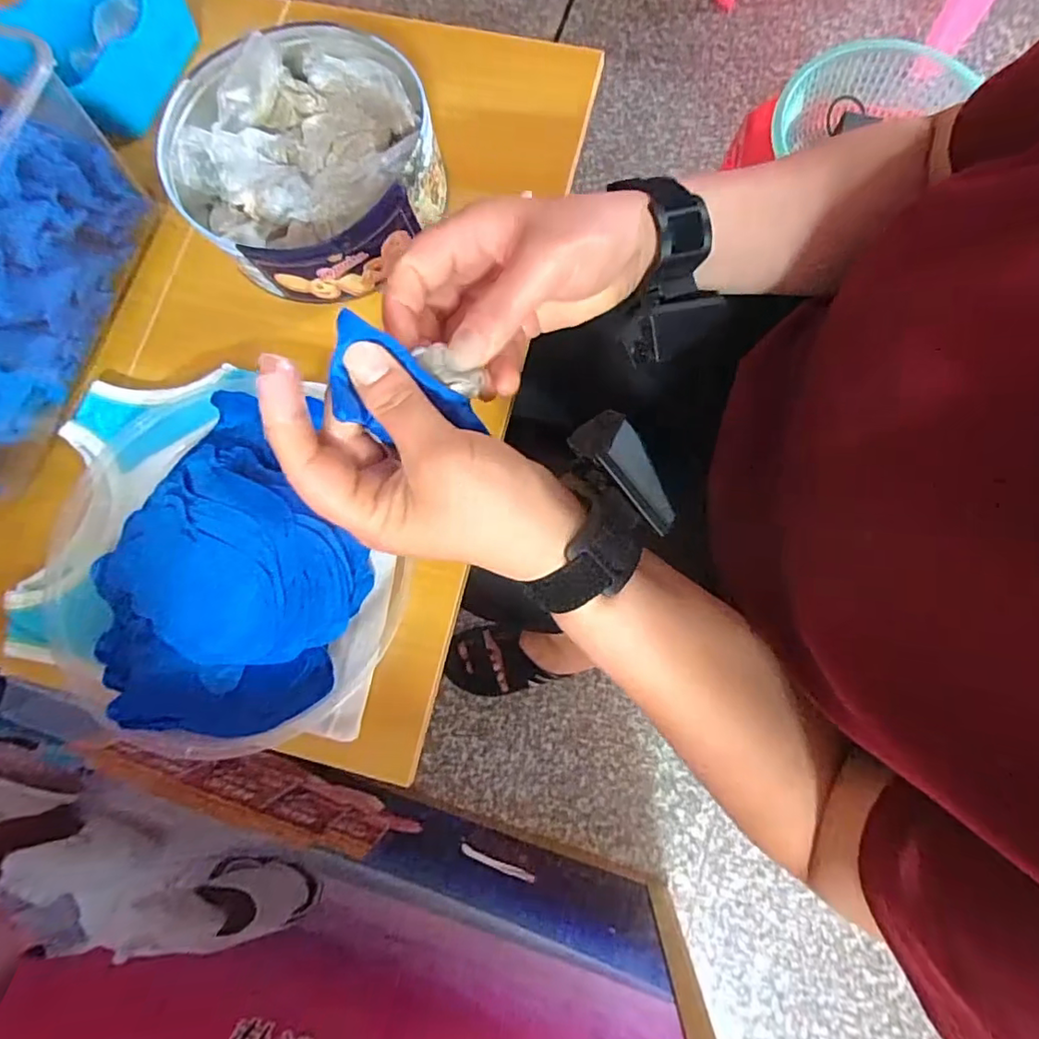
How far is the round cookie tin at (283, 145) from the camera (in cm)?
44.0
